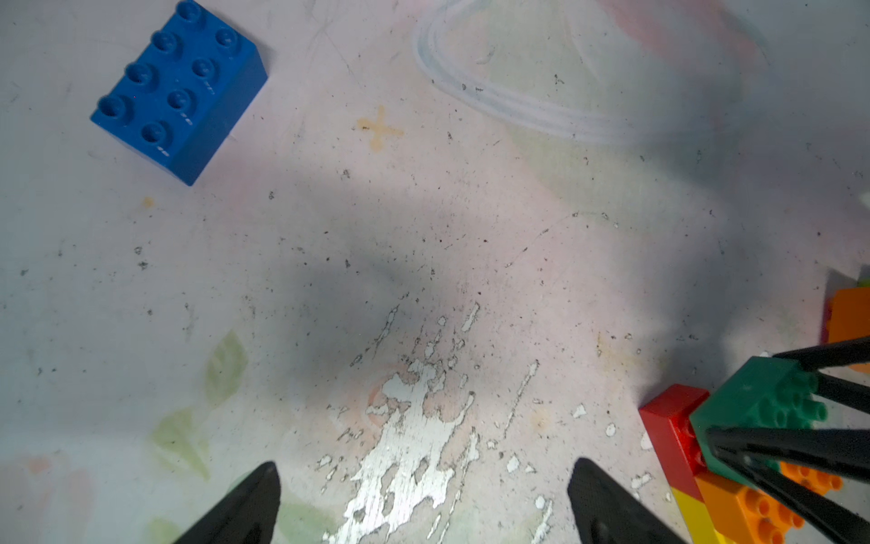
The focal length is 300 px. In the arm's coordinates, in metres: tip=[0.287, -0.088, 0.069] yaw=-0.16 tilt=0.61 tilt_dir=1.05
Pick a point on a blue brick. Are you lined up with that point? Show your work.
Blue brick: at (176, 89)
Going straight down, the gripper lands at: (396, 409)
Offset right in the image ≈ -0.092 m
Offset up in the image ≈ 0.130 m
Image right, in the arm's axes = (cos(yaw), sin(yaw)) = (cos(-0.16), sin(-0.16)) = (0.987, -0.159)
Image up, in the arm's axes = (-sin(yaw), cos(yaw)) = (0.159, 0.987)
Move = offset right * image right + offset up * image up = -0.092 * (0.987, -0.159) + 0.130 * (0.159, 0.987) = (-0.070, 0.143) m
Goal = tip + move = (0.287, -0.088) + (-0.070, 0.143) = (0.217, 0.055) m
Distance to move = sqrt((-0.070)^2 + 0.143^2) = 0.159 m
Lined up (within 0.02 m)? 0.159 >= 0.02, so no
